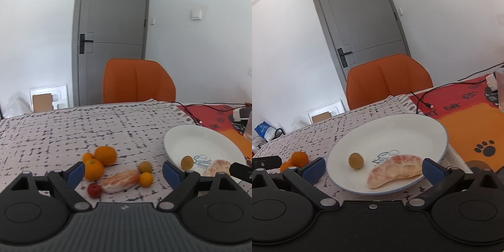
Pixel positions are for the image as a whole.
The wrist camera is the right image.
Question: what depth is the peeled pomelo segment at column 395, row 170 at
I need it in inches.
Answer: 8.1 in, roughly.

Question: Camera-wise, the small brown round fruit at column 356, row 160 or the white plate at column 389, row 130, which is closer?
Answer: The closer one is the small brown round fruit.

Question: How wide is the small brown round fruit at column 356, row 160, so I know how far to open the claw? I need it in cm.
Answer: Roughly 2.9 cm.

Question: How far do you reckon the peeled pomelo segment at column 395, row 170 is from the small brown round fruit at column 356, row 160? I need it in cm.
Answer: roughly 7.6 cm

